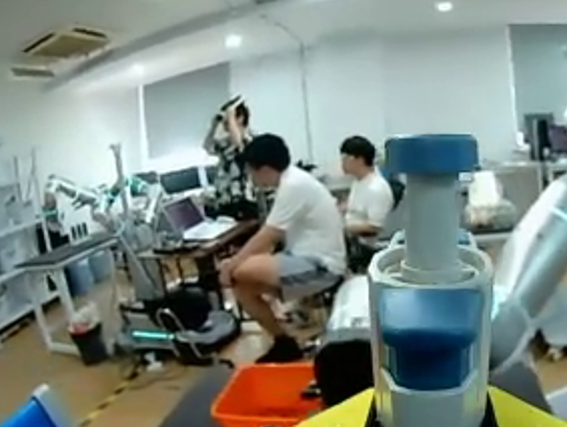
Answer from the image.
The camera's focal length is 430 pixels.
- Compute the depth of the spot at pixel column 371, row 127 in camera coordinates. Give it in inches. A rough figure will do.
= 202
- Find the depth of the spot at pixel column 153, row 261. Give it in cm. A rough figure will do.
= 289
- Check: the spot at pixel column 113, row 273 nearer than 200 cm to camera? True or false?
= False.
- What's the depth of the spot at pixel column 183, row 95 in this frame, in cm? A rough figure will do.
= 583
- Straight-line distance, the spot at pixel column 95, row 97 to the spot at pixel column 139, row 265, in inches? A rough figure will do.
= 144
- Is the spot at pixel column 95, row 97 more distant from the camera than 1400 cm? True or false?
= False.
